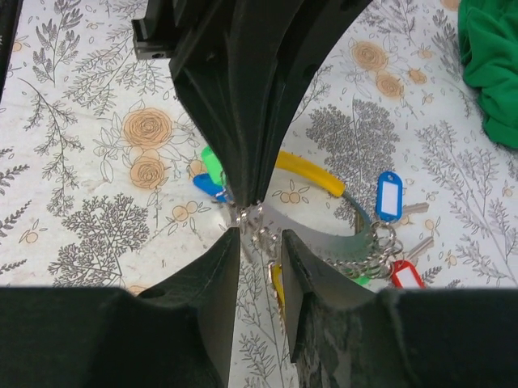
Which way in the image, up or down, should the robot move the blue-tagged key at (x=389, y=202) to put it at the red tag? -> down
Is the red tag to the left or right of the gripper in the image? -> right
Is rightward gripper motion going to take it toward the blue-tagged key at (x=389, y=202)? -> yes
Someone wants to drag the green key at (x=214, y=177) to the blue-tagged key at (x=389, y=202). Do they drag it right or left in the picture? -> right
Does the green key at (x=214, y=177) need to move down or up in the image so that it reaches the red tag? -> down
